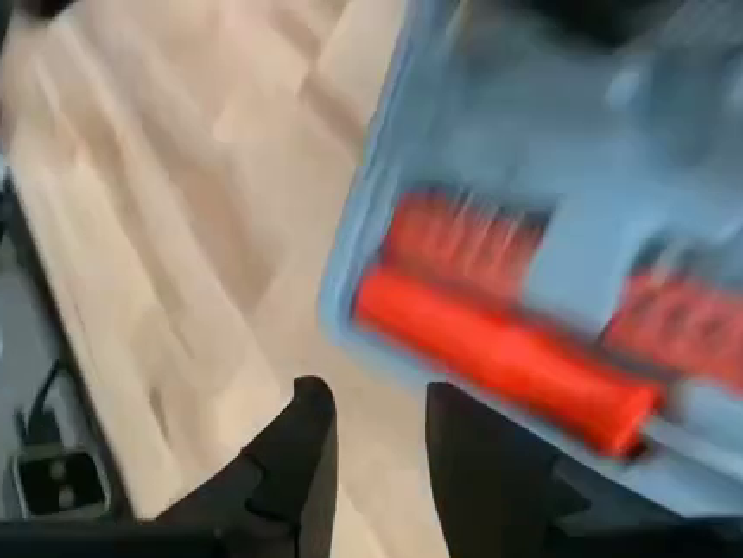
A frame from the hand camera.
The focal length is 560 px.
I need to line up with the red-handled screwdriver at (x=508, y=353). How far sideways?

Roughly 0.03 metres to the right.

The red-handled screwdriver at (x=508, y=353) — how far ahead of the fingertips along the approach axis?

About 0.03 metres.

